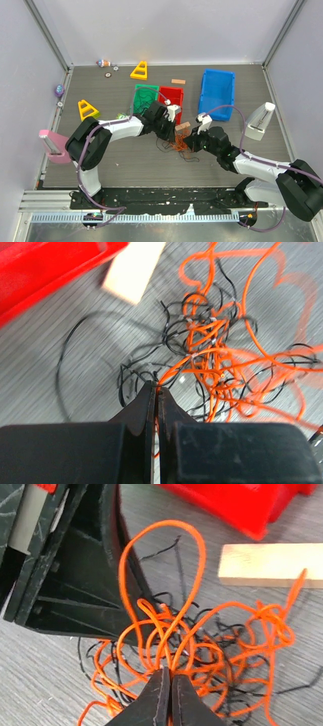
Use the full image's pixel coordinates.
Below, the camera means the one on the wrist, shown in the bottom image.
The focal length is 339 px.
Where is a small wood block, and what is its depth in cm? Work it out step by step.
Position in the image: (281, 564)
Edges: (281, 544), (281, 586)
Span in the image = 586 - 544 = 42 px
Actual span: about 2.7 cm
Distance = focal length * actual span / span in the image = 339 * 2.7 / 42 = 21.8 cm
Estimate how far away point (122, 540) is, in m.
0.164
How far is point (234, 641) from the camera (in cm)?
22.0
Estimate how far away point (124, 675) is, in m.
0.243
